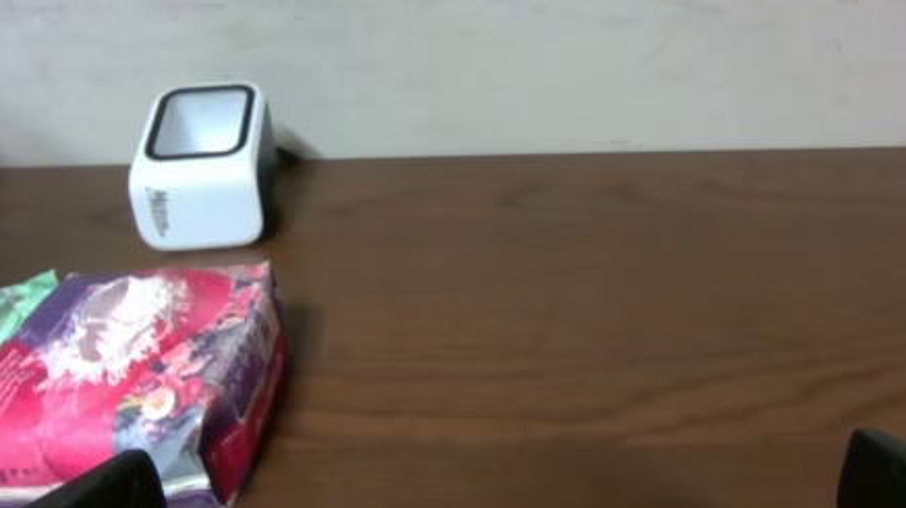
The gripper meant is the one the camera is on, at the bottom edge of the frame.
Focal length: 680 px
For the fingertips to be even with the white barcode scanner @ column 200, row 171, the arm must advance 37 centimetres.
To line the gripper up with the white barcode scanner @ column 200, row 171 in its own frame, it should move 20 centimetres to the left and 6 centimetres down.
